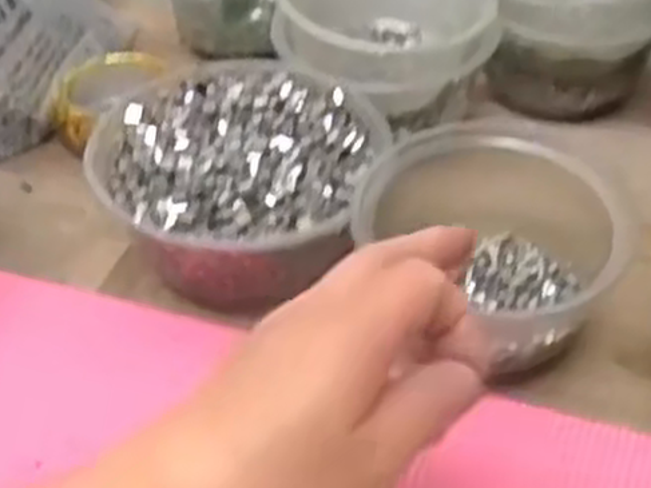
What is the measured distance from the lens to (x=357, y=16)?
588 mm

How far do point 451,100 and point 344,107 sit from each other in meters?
0.083

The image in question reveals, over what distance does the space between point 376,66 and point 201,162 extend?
0.436 feet

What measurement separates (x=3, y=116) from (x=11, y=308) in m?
0.136

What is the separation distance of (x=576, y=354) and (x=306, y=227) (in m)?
0.130

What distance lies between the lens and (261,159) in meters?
0.483

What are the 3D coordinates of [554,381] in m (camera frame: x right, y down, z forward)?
(0.099, 0.061, 0.459)

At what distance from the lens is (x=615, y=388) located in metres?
0.452

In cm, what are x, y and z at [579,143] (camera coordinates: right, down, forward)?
(13.7, -5.3, 58.7)

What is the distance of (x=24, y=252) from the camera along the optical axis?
20.31 inches

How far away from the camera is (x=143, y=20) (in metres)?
0.695

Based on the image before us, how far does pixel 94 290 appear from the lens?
51.0 cm

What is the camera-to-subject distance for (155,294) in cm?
51.1

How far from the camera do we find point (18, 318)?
1.587 feet

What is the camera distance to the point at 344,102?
512 millimetres

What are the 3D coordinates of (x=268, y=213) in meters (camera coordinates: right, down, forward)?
(-0.026, -0.013, 0.460)
